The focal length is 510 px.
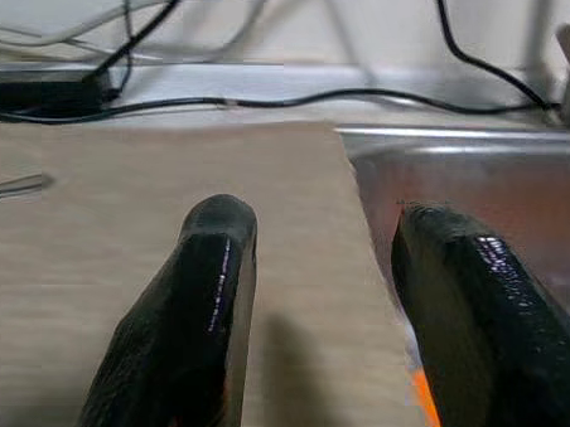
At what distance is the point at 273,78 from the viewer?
1.504 feet

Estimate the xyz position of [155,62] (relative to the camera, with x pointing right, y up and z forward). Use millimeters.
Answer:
(-120, 141, 456)

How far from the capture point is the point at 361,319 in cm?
18.3

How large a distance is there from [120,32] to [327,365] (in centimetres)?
37.8

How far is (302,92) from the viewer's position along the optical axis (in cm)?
45.7

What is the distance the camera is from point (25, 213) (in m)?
0.256

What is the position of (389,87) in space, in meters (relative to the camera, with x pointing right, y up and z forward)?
(0.097, 0.118, 0.459)

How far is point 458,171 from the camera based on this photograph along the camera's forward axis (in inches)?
15.42

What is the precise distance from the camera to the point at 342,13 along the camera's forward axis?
0.441m

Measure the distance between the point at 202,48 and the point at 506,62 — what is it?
0.936 feet

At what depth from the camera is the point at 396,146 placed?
383 mm

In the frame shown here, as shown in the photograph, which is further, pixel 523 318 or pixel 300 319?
pixel 300 319

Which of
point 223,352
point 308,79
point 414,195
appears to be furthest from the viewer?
point 308,79

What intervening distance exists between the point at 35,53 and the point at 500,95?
427 millimetres

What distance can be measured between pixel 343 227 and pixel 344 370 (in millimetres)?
92

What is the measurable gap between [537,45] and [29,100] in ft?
1.487

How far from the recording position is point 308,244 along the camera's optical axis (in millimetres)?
228

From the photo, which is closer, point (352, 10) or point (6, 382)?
point (6, 382)

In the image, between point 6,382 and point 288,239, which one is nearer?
point 6,382

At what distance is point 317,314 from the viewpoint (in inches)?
7.32

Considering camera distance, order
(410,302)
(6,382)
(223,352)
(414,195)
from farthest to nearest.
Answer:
(414,195) > (6,382) > (410,302) > (223,352)

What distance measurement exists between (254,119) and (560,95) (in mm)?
281

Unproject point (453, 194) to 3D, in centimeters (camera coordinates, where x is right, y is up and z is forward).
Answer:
(13.3, 1.5, 39.7)
